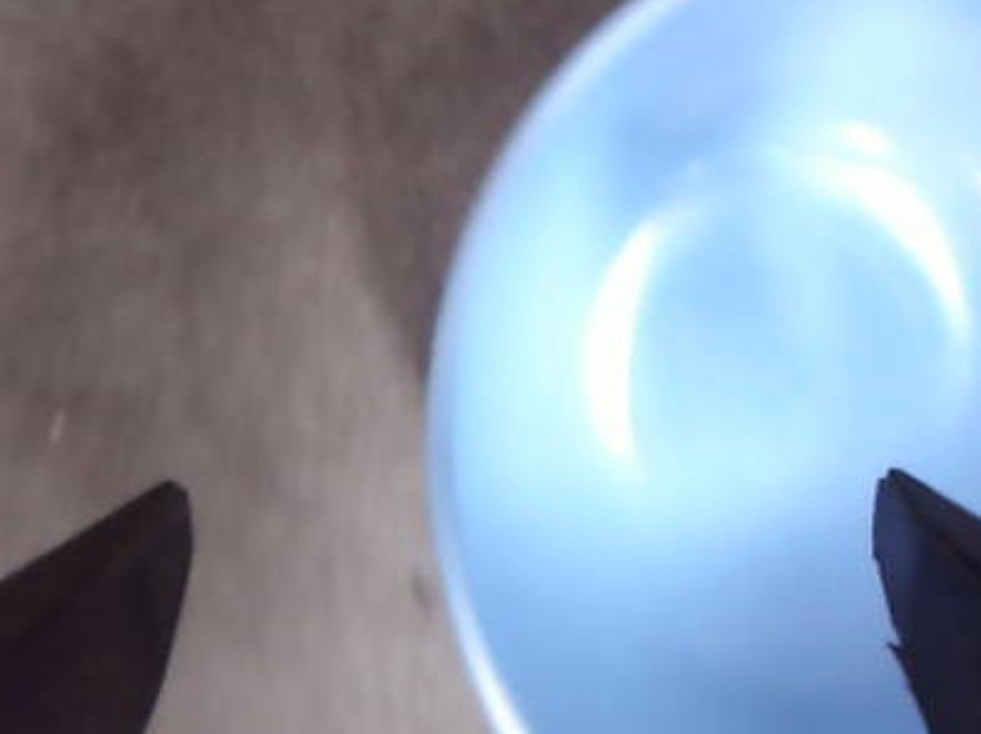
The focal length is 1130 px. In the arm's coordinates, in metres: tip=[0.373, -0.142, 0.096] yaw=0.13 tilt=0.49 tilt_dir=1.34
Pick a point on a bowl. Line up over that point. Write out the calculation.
Bowl: at (842, 334)
Going straight down, the gripper lands at: (499, 476)
Offset right in the image ≈ 0.063 m
Offset up in the image ≈ 0.020 m
Image right, in the arm's axes = (cos(yaw), sin(yaw)) = (cos(0.13), sin(0.13)) = (0.992, 0.130)
Image up, in the arm's axes = (-sin(yaw), cos(yaw)) = (-0.130, 0.992)
Move = offset right * image right + offset up * image up = 0.063 * (0.992, 0.130) + 0.020 * (-0.130, 0.992) = (0.060, 0.028) m
Target = tip + move = (0.373, -0.142) + (0.060, 0.028) = (0.433, -0.114) m
Length of the move = sqrt(0.060^2 + 0.028^2) = 0.066 m
Lined up to begin with (within 0.02 m)? 0.066 >= 0.02, so no
